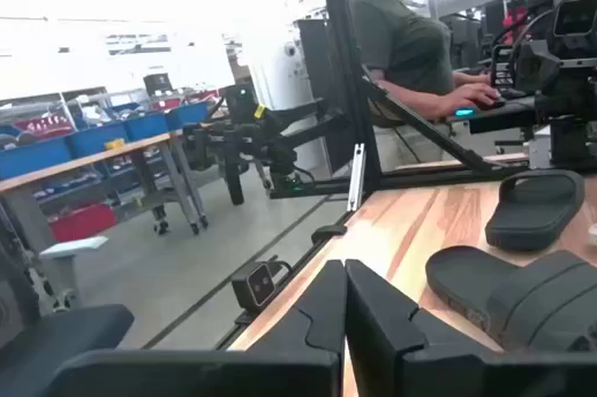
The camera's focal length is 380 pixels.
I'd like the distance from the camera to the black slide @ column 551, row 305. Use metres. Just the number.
0.281

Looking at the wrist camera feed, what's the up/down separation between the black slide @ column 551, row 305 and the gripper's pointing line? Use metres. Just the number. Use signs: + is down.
0.112

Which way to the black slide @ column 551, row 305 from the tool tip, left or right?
right

